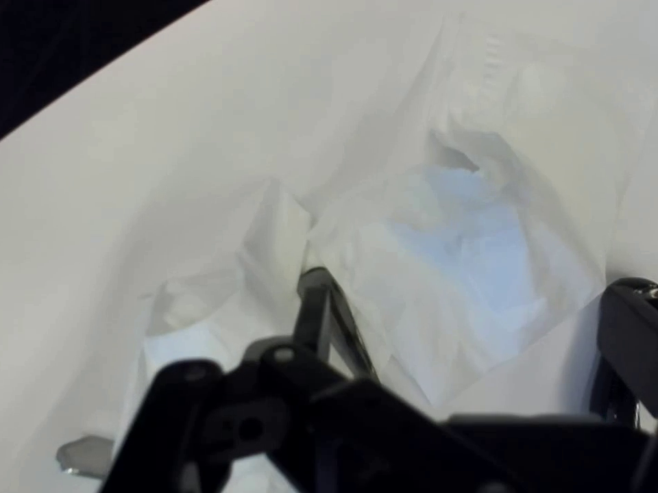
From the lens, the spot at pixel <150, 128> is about 8.8 inches away.
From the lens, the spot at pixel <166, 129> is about 8.9 inches away.
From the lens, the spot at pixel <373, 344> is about 9.2 inches away.
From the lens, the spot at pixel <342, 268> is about 8.8 inches away.
